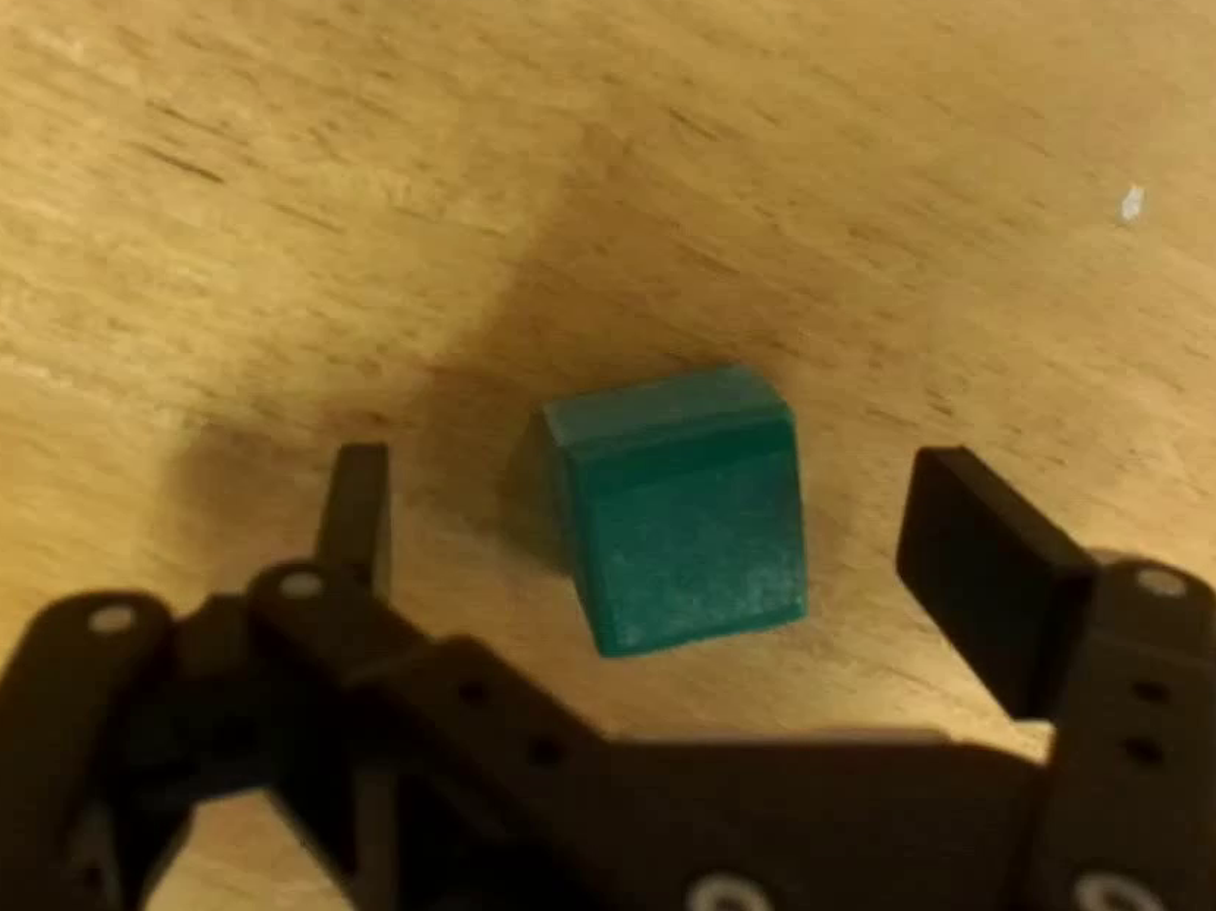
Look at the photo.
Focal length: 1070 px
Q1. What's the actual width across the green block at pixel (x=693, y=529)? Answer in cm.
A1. 3.5 cm

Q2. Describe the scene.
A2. A teal-green block sits on a light brown surface with a wood grain, between the two open fingers of a dark gripper. Soft shadows fall to the left of the block and behind it. A tiny pale speck lies on the surface toward the upper right.

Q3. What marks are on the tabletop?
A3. It has a wood grain with short, dark streaks running diagonally.

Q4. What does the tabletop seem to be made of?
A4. It seems to be made of wood, or something with a wood-look finish.

